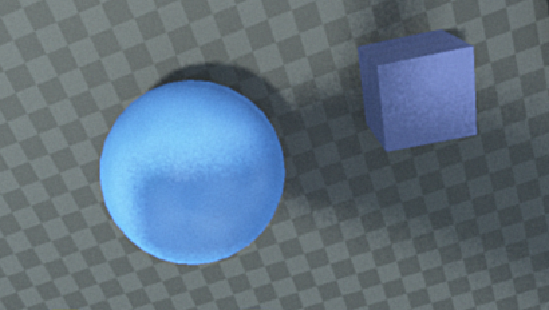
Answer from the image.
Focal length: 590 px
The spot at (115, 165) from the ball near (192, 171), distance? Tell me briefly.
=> Roughly 2.8 cm in a straight line.
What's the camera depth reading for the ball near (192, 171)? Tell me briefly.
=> The camera is 18.2 cm from the ball near (192, 171).
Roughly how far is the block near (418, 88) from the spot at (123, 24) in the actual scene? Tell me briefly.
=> About 11.2 cm.
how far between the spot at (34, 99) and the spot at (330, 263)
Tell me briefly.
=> 14.9 cm or so.
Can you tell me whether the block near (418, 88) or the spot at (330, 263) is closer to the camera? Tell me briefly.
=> The block near (418, 88) is closest.
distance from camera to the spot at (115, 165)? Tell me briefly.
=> Depth: 19.0 cm.
